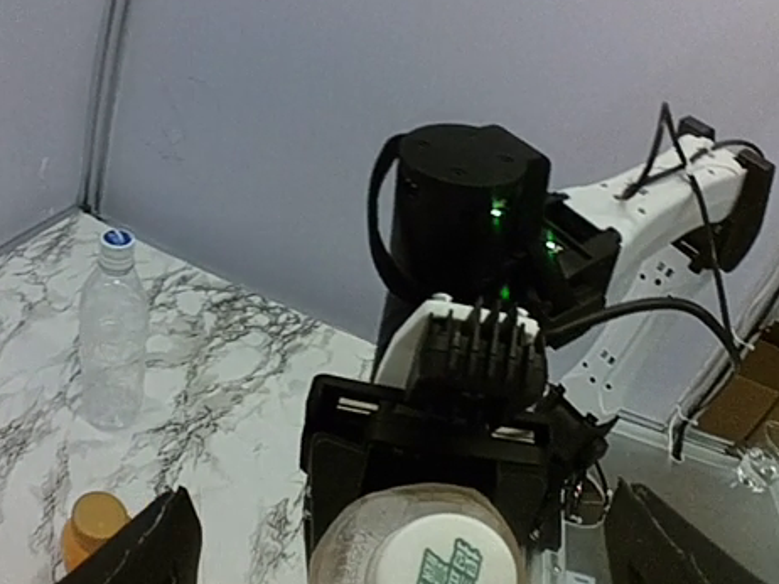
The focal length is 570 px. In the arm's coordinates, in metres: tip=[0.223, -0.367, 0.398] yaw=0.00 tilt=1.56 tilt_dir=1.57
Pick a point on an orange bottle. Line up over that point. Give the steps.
Orange bottle: pixel (95, 525)
Going straight down, the gripper lands at: (384, 555)
Gap right in the image: about -0.120 m
Gap up in the image: about 0.128 m
Image right, in the arm's axes = (cos(yaw), sin(yaw)) = (cos(0.00), sin(0.00)) = (1.000, 0.000)
Image up, in the arm's axes = (-sin(yaw), cos(yaw)) = (0.000, 1.000)
Move = gap right * image right + gap up * image up = -0.120 * (1.000, 0.000) + 0.128 * (0.000, 1.000) = (-0.120, 0.128) m
Target = tip + move = (0.223, -0.367) + (-0.120, 0.128) = (0.103, -0.239) m
Length of the move = sqrt((-0.120)^2 + 0.128^2) = 0.175 m
Lined up to begin with (within 0.02 m)? 0.175 >= 0.02, so no
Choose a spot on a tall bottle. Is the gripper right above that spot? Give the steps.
Tall bottle: pixel (113, 336)
Going straight down, the gripper lands at: (384, 555)
Gap right in the image: about -0.177 m
Gap up in the image: about 0.304 m
Image right, in the arm's axes = (cos(yaw), sin(yaw)) = (cos(0.00), sin(0.00)) = (1.000, 0.000)
Image up, in the arm's axes = (-sin(yaw), cos(yaw)) = (0.000, 1.000)
Move = gap right * image right + gap up * image up = -0.177 * (1.000, 0.000) + 0.304 * (0.000, 1.000) = (-0.177, 0.304) m
Target = tip + move = (0.223, -0.367) + (-0.177, 0.304) = (0.046, -0.063) m
Length of the move = sqrt((-0.177)^2 + 0.304^2) = 0.352 m
Lined up (within 0.02 m)? 0.352 >= 0.02, so no
